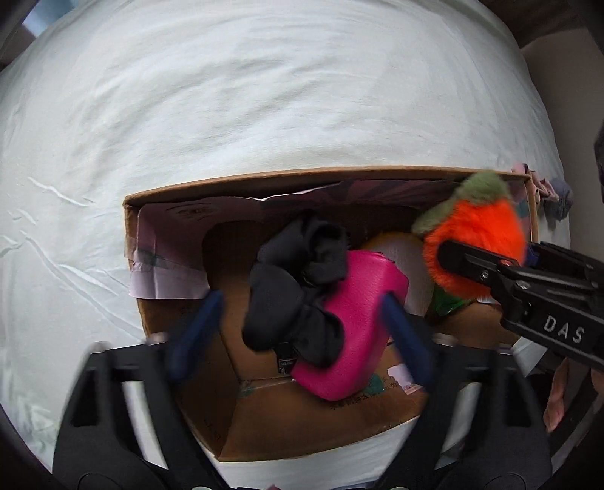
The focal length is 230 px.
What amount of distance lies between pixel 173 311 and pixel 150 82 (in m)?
0.241

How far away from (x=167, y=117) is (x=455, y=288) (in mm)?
287

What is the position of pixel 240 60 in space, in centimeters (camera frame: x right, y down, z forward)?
(-6.7, -19.6, 18.5)

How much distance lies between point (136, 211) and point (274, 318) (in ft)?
0.299

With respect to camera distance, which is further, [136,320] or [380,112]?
[380,112]

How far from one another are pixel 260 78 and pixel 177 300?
0.710 feet

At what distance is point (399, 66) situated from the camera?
21.6cm

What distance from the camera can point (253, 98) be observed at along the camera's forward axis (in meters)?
0.191

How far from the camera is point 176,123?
0.180 m

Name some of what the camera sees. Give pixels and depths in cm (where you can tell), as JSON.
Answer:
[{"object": "black cloth", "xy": [298, 286]}, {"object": "pink pouch", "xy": [355, 324], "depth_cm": 12.8}, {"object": "pale sheet", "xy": [264, 94], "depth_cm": 19.3}, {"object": "open box", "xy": [287, 179], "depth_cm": 10.2}]

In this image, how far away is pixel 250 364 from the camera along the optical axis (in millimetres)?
197

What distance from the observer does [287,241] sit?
5.21 inches

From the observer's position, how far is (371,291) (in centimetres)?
13.0

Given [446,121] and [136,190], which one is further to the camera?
[446,121]

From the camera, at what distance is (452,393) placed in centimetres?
5.1

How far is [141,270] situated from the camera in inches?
3.84

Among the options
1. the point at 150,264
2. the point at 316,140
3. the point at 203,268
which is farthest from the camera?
the point at 316,140

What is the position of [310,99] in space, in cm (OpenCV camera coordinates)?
(0.9, -14.5, 20.0)
